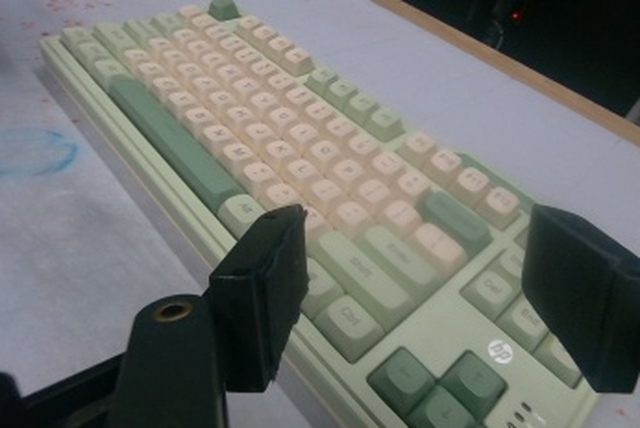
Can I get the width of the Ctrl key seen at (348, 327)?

22 mm

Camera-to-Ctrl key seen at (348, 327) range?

150 mm

